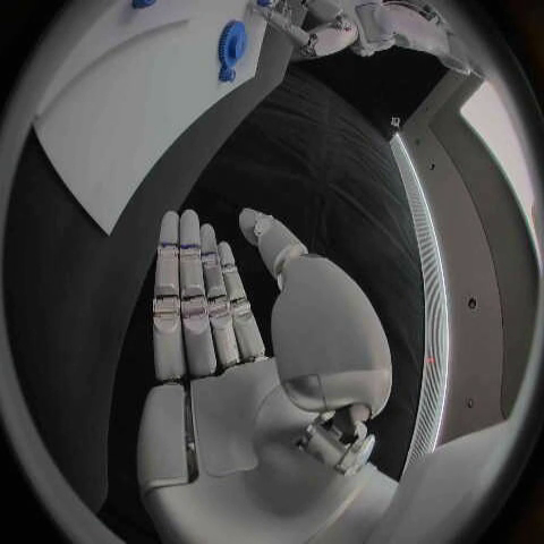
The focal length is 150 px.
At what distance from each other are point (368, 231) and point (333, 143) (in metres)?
0.739

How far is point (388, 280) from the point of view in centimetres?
87.3

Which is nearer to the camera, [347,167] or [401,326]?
[401,326]

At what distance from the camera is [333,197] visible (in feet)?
2.998

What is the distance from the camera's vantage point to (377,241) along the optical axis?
934mm

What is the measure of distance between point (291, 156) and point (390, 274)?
0.971 m

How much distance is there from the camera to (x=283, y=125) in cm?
101.5

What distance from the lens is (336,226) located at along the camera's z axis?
2.802ft

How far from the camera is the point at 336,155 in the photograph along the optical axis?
3.508 ft

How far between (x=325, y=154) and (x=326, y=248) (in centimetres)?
70.4

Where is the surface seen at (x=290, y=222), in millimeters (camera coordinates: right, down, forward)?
(123, -202, 775)

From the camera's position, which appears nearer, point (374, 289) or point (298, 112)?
point (374, 289)

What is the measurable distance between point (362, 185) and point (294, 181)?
680 millimetres

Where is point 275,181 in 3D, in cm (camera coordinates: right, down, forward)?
(5.0, -41.0, 81.7)

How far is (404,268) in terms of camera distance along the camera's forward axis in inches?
37.90

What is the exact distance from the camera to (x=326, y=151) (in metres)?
1.050

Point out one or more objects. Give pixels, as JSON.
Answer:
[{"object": "gear", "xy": [231, 48]}]

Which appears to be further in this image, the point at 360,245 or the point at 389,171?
the point at 389,171
